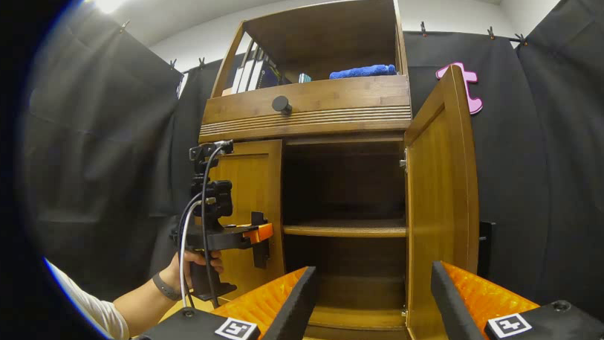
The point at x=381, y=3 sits 0.617 m from the camera.
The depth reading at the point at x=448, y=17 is 1.177 m.
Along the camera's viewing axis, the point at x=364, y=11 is 0.675 m out.
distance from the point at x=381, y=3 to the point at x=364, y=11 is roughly 0.076 m
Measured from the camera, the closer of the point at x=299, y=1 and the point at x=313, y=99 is the point at x=313, y=99.
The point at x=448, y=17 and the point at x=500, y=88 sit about 0.973 m from each other.
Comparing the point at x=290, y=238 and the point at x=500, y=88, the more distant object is the point at x=500, y=88.
